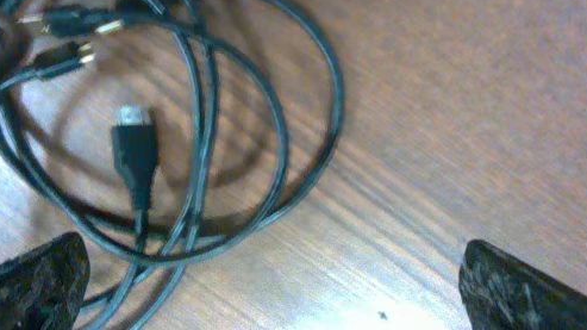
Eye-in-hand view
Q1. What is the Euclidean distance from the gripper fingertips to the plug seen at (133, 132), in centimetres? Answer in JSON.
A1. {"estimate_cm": 12.1}

